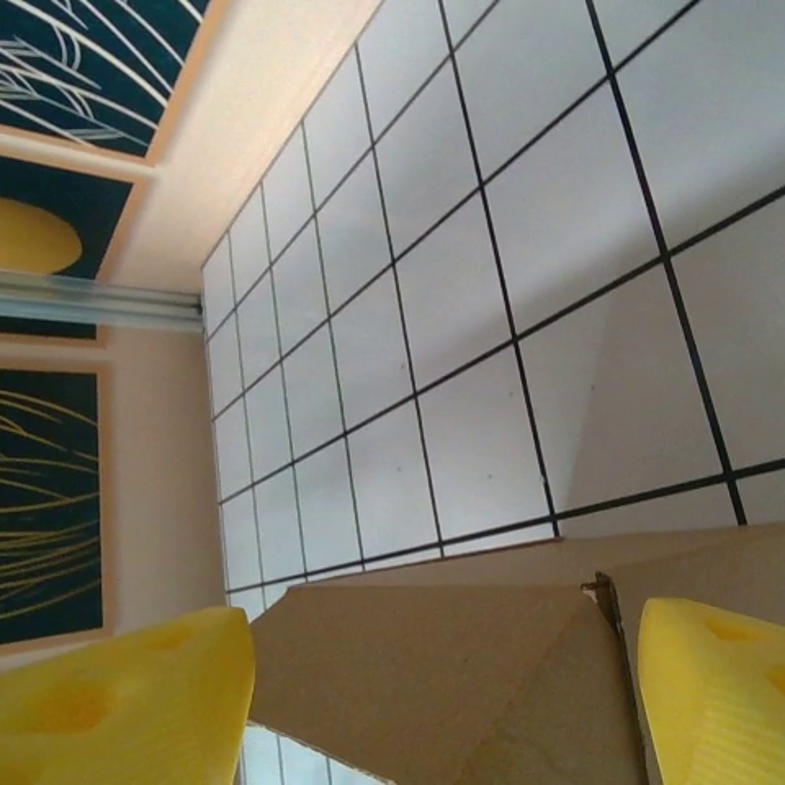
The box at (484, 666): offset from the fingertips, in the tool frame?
right: 0.009 m, down: 0.034 m, forward: 0.025 m
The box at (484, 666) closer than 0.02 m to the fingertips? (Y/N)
N
